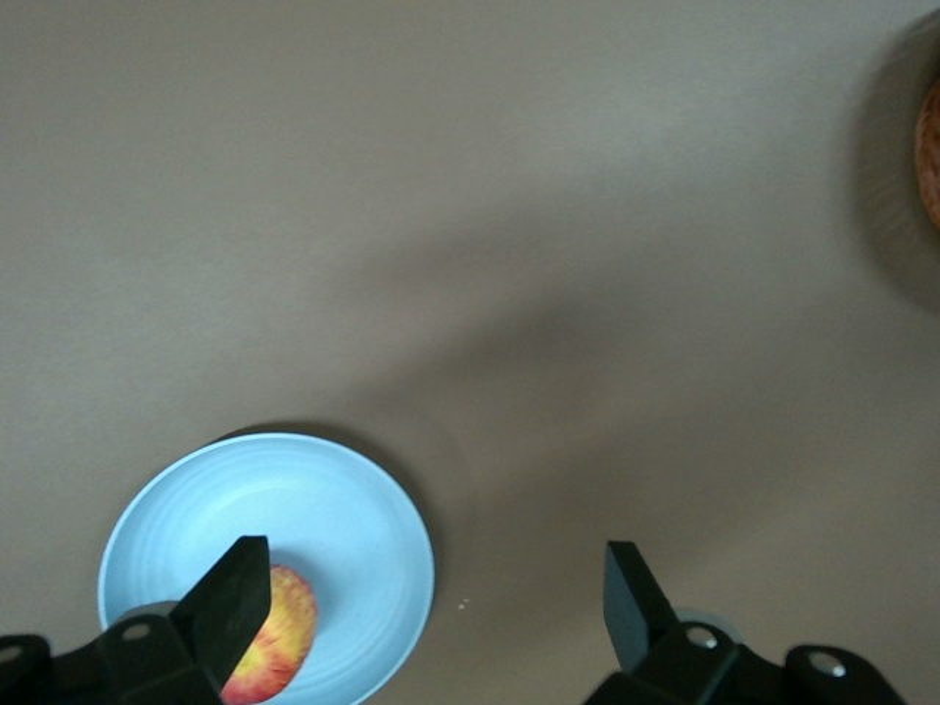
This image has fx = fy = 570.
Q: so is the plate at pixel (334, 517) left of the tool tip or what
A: yes
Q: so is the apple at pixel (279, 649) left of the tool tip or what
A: yes
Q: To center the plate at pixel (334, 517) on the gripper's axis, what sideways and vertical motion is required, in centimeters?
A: left by 8.3 cm / down by 6.1 cm
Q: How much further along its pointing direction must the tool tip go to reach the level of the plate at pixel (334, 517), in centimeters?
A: 20.7 cm
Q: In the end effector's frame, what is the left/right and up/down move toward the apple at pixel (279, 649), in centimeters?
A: left by 10.0 cm / down by 11.5 cm
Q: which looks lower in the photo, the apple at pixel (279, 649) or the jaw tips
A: the apple at pixel (279, 649)
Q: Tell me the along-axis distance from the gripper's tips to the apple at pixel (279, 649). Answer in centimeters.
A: 14.5 cm
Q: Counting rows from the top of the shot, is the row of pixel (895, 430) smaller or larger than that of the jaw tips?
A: smaller
